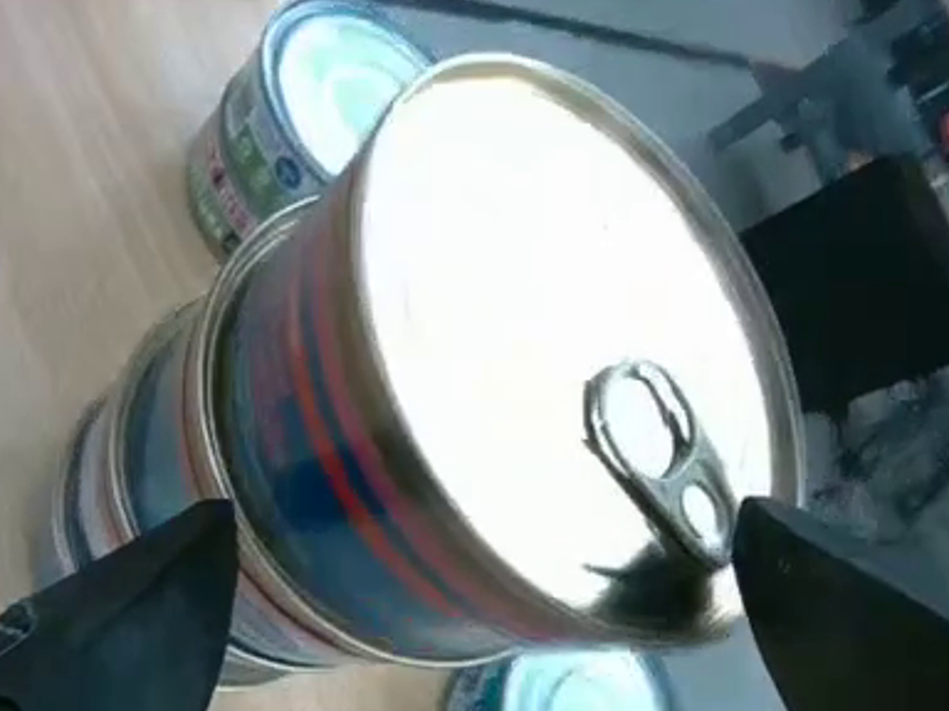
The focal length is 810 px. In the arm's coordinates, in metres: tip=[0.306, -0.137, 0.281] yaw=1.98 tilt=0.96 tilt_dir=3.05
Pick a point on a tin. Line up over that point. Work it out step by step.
Tin: pixel (500, 344)
Going straight down, the gripper lands at: (506, 545)
Offset right in the picture ≈ -0.010 m
Offset up in the picture ≈ 0.022 m
Picture right, in the arm's axes = (cos(yaw), sin(yaw)) = (cos(1.98), sin(1.98)) = (-0.398, 0.917)
Picture up, in the arm's axes = (-sin(yaw), cos(yaw)) = (-0.917, -0.398)
Move = offset right · picture right + offset up · picture up = -0.010 · (-0.398, 0.917) + 0.022 · (-0.917, -0.398) = (-0.016, -0.018) m
New position = tip + move = (0.306, -0.137) + (-0.016, -0.018) = (0.290, -0.155) m
Distance to move = √((-0.016)² + (-0.018)²) = 0.024 m
Lined up to begin with (within 0.02 m)? 0.024 ≥ 0.02, so no
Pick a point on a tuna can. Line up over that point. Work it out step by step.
Tuna can: pixel (315, 87)
Going straight down, the gripper lands at: (506, 545)
Offset right in the picture ≈ 0.003 m
Offset up in the picture ≈ 0.161 m
Picture right, in the arm's axes = (cos(yaw), sin(yaw)) = (cos(1.98), sin(1.98)) = (-0.398, 0.917)
Picture up, in the arm's axes = (-sin(yaw), cos(yaw)) = (-0.917, -0.398)
Move = offset right · picture right + offset up · picture up = 0.003 · (-0.398, 0.917) + 0.161 · (-0.917, -0.398) = (-0.149, -0.061) m
New position = tip + move = (0.306, -0.137) + (-0.149, -0.061) = (0.157, -0.198) m
Distance to move = √((-0.149)² + (-0.061)²) = 0.161 m
Lined up to begin with (within 0.02 m)? 0.161 ≥ 0.02, so no
